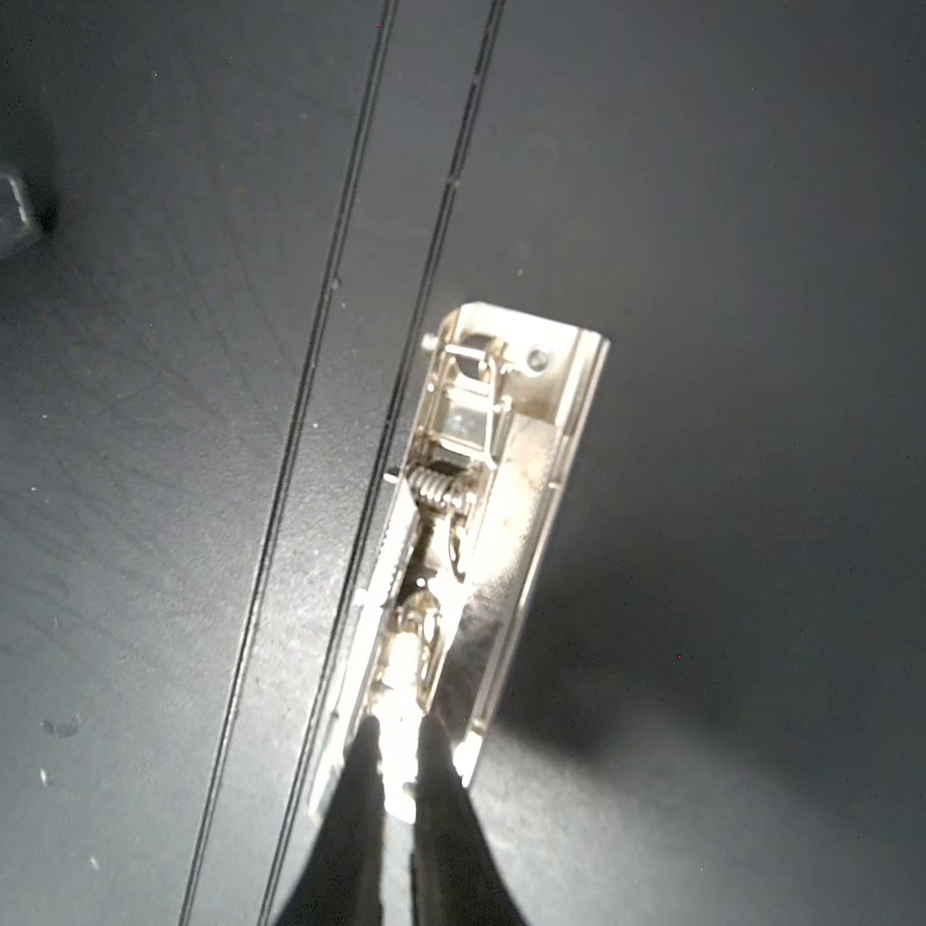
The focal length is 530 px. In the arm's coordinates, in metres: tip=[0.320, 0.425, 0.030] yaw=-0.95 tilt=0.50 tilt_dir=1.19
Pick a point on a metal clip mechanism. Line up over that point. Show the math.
Metal clip mechanism: at (435, 612)
Going straight down, the gripper lands at: (413, 709)
Offset right in the image ~ 0.005 m
Offset up in the image ~ 0.019 m
Image right, in the arm's axes = (cos(yaw), sin(yaw)) = (cos(-0.95), sin(-0.95)) = (0.582, -0.813)
Image up, in the arm's axes = (-sin(yaw), cos(yaw)) = (0.813, 0.582)
Move = offset right * image right + offset up * image up = 0.005 * (0.582, -0.813) + 0.019 * (0.813, 0.582) = (0.018, 0.007) m
New position = tip + move = (0.320, 0.425) + (0.018, 0.007) = (0.338, 0.432) m
Length of the move = sqrt(0.018**2 + 0.007**2) = 0.019 m
Lined up already (within 0.02 m)? 0.019 < 0.02, so yes
